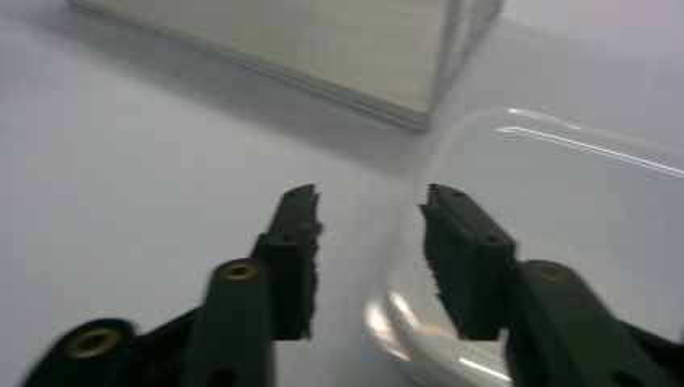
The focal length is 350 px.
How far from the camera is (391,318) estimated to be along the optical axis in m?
0.167

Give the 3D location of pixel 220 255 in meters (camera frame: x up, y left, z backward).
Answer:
(-0.034, 0.066, -0.192)

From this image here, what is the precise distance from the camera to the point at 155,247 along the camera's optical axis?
0.197 metres

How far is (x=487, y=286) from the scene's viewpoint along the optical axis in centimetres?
7.3

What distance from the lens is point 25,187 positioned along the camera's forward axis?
22.7 centimetres

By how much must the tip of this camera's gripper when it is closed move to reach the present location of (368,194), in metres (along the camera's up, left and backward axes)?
(0.006, -0.007, -0.096)

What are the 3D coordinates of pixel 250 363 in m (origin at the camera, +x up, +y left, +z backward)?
(-0.024, 0.013, -0.049)

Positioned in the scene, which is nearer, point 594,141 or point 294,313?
point 294,313

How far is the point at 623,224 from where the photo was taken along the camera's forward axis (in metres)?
0.186

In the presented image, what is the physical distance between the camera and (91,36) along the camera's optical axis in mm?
324

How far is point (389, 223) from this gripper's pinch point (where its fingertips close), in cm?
8.6

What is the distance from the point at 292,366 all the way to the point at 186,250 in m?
0.087

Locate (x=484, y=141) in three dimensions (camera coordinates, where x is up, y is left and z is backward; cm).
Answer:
(3.3, -9.2, -22.4)

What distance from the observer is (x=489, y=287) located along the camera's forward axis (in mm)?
73

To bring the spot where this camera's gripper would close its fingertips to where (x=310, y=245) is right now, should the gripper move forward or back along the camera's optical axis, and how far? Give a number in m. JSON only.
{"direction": "back", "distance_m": 0.030}

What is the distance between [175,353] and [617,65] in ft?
1.084

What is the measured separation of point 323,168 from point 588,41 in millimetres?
239

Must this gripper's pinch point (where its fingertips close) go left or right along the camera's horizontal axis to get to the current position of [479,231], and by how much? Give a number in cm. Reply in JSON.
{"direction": "right", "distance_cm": 2.1}

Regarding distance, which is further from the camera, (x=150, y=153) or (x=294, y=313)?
(x=150, y=153)

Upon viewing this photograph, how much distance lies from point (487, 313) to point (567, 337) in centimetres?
2.3

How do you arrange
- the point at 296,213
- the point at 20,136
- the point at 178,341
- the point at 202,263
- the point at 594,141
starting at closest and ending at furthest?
the point at 178,341
the point at 296,213
the point at 202,263
the point at 594,141
the point at 20,136

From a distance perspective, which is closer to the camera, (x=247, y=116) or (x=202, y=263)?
(x=202, y=263)

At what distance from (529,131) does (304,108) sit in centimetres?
15.3

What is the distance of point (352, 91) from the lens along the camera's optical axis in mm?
238

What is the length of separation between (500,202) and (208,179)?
176mm

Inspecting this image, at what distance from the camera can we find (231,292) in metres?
0.064

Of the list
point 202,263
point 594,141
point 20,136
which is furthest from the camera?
point 20,136
